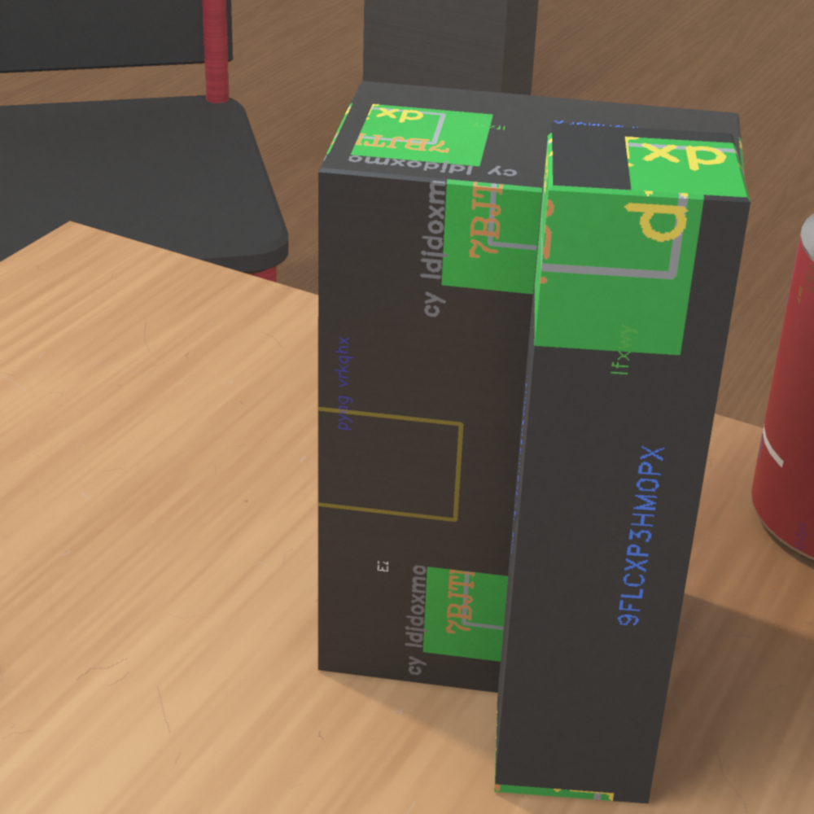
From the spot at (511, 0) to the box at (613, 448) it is 247.1cm.
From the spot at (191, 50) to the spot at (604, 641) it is 153.5cm.
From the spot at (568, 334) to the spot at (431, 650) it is 14.3cm.
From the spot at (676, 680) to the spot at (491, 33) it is 240.2cm.
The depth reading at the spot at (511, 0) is 271.7cm.
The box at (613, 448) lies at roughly 36.1cm from the camera.
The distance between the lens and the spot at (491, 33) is 274.8cm.
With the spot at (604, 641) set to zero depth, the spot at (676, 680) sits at 7.4cm.
